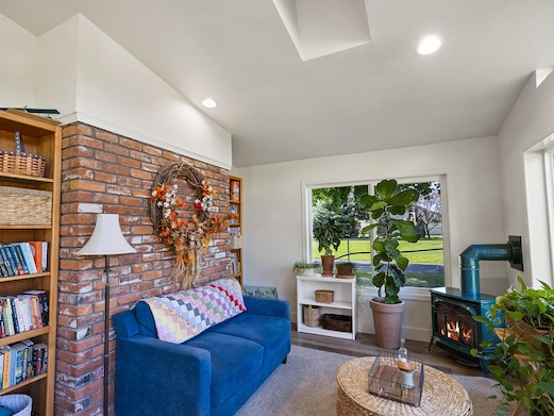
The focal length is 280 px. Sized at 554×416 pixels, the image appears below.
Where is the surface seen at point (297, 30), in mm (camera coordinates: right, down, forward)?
(157, -1411, 2270)

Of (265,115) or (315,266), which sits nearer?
(265,115)

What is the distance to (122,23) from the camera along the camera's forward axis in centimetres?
200

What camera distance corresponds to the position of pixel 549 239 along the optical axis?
2.43m

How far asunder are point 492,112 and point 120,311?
3.89 m

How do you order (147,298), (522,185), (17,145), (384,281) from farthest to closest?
1. (384,281)
2. (522,185)
3. (147,298)
4. (17,145)

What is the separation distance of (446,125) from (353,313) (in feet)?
8.04

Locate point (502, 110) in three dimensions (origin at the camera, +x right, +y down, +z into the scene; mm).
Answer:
(2244, -970, 2890)

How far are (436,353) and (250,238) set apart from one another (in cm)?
285

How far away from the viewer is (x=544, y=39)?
2.07m

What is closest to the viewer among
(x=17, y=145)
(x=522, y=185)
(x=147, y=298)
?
(x=17, y=145)

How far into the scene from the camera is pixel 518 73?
241 centimetres

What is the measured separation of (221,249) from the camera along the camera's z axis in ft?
11.0

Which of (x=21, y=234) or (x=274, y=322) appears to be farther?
(x=274, y=322)

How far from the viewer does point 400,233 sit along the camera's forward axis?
125 inches

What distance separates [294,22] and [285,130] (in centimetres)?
133

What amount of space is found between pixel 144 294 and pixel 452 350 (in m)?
3.05

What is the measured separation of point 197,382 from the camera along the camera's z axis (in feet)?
5.22

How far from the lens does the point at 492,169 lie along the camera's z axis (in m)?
3.31

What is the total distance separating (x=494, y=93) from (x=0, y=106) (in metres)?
4.00

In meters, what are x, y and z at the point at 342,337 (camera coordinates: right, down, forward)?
(0.83, 1.65, 3.52)

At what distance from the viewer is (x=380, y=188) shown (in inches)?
125

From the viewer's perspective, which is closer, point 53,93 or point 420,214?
point 53,93
